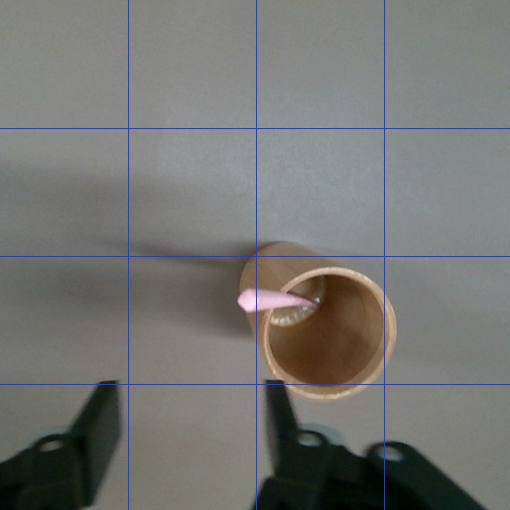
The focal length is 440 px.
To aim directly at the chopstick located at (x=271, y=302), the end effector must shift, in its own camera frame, up.
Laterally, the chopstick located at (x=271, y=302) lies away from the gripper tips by 0.042m right.
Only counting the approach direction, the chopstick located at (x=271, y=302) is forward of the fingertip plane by 0.090m.
